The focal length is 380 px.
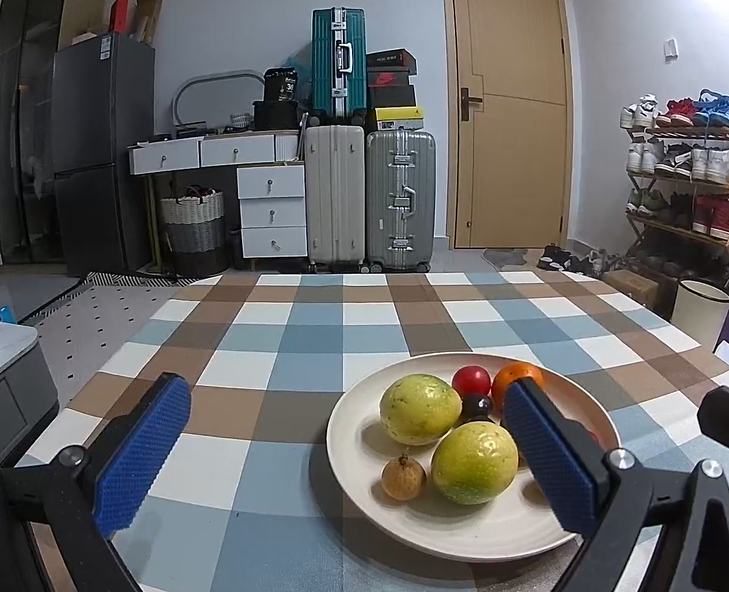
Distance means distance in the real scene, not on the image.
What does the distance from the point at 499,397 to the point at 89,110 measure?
288.0cm

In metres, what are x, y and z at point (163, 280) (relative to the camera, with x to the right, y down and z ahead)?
(-1.333, -0.084, 2.241)

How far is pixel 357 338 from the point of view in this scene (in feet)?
1.56

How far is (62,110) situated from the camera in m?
1.84

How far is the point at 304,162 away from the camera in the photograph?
213.3 centimetres

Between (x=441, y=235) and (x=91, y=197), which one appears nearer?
(x=91, y=197)

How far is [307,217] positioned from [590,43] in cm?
293.1

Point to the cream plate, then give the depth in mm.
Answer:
(417, 525), 214 mm

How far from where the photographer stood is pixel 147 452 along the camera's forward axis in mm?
80

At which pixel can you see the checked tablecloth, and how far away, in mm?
(294, 348), 446 mm

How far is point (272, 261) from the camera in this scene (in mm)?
2428

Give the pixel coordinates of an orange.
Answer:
(520, 371)

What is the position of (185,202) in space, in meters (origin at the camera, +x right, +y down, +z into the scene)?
(-1.136, -0.584, 2.135)

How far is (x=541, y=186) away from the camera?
302.5 cm

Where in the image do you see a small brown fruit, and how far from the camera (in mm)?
[404, 477], 228 mm

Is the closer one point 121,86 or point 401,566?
point 401,566

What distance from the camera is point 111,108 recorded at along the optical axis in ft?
6.10

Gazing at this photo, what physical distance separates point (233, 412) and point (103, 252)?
2620 mm

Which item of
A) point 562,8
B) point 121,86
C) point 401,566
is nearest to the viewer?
point 401,566

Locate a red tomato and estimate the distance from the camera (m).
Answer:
[471,381], 0.325 m

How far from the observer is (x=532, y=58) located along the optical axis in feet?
8.49

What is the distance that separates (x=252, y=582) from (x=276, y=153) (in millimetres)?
2292
